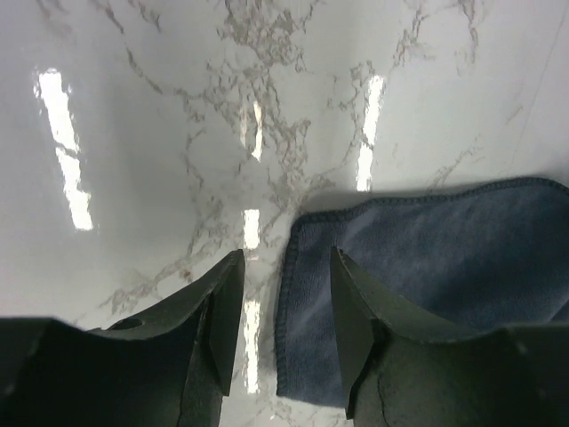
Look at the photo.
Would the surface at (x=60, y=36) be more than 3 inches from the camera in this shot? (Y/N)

Y

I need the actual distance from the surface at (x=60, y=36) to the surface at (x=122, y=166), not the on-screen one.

1.8 inches

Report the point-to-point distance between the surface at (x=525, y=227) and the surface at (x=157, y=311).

9.8 inches

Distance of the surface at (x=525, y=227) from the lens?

9.3 inches

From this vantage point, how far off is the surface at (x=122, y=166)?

5.3 inches

